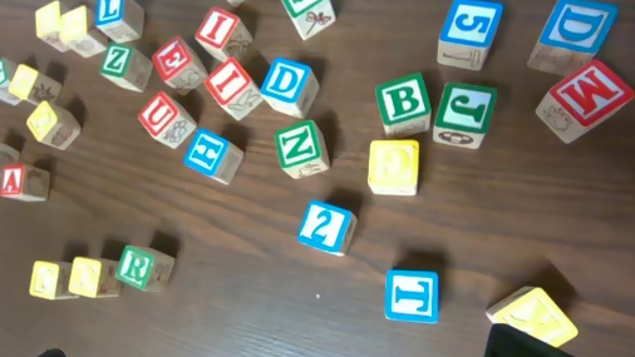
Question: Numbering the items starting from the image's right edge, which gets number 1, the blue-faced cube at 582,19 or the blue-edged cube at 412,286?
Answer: the blue-faced cube

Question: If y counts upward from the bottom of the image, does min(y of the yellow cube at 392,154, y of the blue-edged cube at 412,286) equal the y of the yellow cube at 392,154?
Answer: no

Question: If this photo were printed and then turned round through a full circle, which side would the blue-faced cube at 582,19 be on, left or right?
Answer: right

